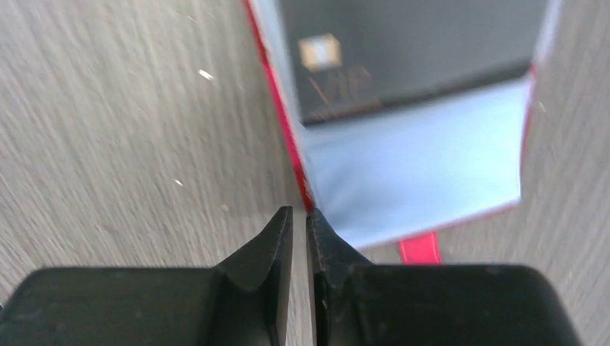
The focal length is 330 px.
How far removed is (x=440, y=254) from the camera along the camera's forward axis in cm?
18.6

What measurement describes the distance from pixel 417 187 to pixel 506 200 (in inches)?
2.00

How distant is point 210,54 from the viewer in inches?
4.60

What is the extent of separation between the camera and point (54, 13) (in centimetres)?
10.5

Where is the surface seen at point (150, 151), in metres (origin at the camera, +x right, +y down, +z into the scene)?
(-0.063, -0.009, 0.134)

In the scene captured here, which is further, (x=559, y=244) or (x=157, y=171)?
(x=559, y=244)

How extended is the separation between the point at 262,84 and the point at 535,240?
17.9 cm

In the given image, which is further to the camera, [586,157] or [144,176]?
[586,157]

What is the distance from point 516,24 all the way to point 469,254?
130 mm

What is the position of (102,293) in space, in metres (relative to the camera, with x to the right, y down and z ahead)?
(-0.020, 0.012, 0.032)

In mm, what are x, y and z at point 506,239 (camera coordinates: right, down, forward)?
(115, 38, 187)

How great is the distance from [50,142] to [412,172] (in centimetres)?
14.5

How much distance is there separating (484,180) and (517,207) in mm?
46

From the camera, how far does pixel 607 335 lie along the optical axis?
0.850 ft

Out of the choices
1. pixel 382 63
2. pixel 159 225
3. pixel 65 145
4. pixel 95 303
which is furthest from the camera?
pixel 159 225

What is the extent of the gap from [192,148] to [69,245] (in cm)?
8.1

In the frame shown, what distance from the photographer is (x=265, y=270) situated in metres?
0.078

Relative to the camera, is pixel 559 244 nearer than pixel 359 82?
No

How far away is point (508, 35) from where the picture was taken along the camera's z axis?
109 millimetres

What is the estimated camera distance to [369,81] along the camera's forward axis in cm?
11.1

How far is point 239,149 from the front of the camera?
0.138 meters

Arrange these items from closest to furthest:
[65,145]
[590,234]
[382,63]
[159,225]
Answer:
[382,63] → [65,145] → [159,225] → [590,234]

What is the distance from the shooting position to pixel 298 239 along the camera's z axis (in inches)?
6.63
